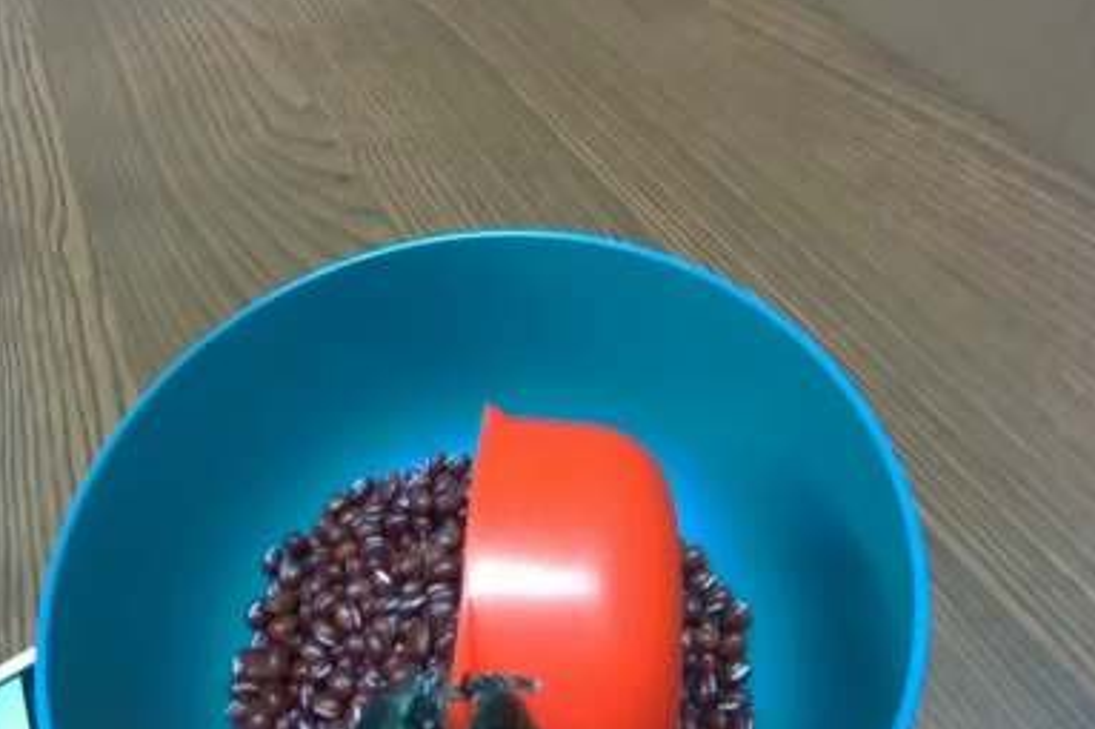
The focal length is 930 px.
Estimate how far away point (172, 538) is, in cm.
21.6
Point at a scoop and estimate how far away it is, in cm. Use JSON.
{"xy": [573, 587], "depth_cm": 12.5}
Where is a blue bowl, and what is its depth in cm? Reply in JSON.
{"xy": [567, 327], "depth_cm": 23.6}
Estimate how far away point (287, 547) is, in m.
0.24
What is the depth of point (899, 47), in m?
0.43
